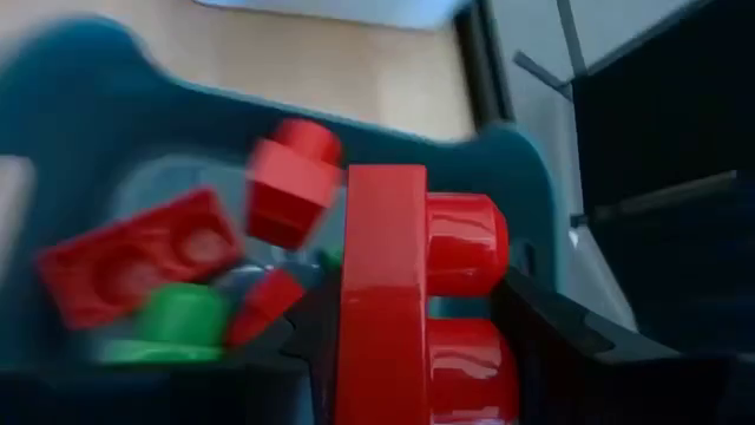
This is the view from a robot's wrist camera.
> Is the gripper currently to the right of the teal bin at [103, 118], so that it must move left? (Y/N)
Y
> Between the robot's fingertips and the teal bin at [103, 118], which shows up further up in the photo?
the teal bin at [103, 118]
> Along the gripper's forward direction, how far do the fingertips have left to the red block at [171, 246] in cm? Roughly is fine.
~4cm
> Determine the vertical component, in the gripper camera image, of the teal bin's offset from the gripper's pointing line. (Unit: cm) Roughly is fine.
up 4cm
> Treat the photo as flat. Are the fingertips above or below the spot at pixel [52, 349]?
above
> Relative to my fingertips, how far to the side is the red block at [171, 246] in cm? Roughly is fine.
left 9cm
